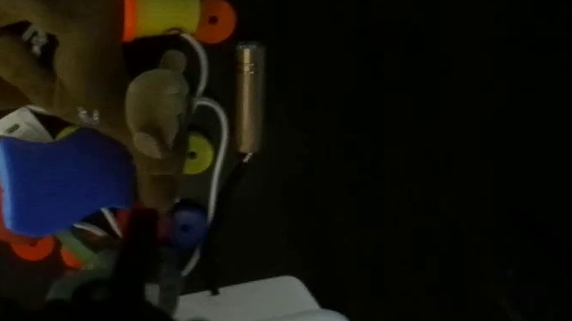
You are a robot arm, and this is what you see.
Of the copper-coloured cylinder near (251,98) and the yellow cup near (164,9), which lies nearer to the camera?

The yellow cup, it seems.

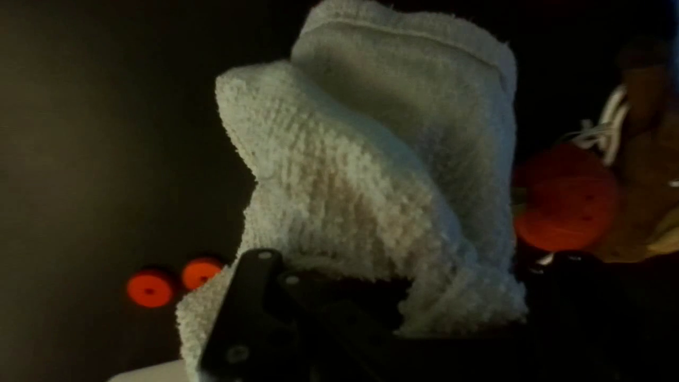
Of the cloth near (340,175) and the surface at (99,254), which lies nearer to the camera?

The cloth near (340,175), it seems.

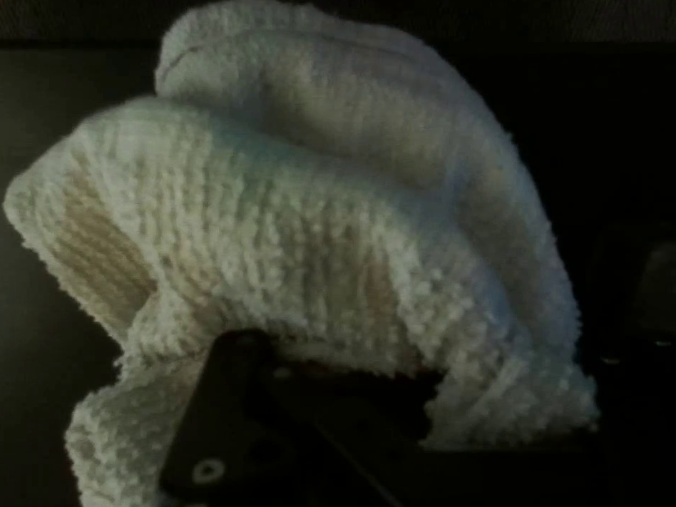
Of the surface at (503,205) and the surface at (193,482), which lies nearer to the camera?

The surface at (193,482), it seems.

